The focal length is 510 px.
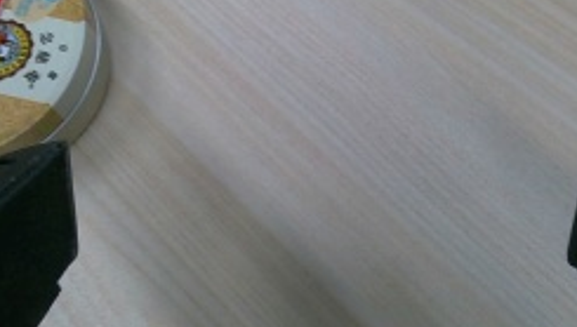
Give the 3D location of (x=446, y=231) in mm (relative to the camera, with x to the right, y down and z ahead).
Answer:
(45, 19, 149)

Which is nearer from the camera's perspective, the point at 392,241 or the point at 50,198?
the point at 50,198

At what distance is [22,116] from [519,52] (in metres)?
0.148

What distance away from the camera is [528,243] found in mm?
149

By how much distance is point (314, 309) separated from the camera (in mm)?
143

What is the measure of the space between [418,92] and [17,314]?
124 mm

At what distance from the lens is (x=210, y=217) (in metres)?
0.149

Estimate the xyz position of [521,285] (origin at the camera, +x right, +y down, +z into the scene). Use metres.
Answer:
(0.064, 0.033, 0.146)

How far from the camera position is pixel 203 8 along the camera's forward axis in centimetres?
16.4

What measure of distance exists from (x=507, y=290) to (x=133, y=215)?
0.107 metres

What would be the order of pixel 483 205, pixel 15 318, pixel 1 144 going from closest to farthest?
pixel 15 318
pixel 1 144
pixel 483 205

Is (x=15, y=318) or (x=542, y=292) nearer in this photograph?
(x=15, y=318)

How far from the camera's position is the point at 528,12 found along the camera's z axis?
16.6cm

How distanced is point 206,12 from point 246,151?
49mm

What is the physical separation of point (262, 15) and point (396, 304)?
0.317ft

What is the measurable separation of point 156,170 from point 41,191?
7.5 centimetres

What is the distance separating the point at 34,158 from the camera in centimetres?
7.8

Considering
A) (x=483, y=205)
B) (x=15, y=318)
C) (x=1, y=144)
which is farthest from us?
(x=483, y=205)

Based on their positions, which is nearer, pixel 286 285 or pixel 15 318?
pixel 15 318

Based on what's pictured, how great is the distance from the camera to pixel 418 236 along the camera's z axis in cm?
14.8

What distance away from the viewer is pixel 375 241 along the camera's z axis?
14.8 centimetres

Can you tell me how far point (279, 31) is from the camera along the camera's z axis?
16.3 cm

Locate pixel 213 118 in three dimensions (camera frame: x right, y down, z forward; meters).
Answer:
(-0.023, -0.014, 0.155)
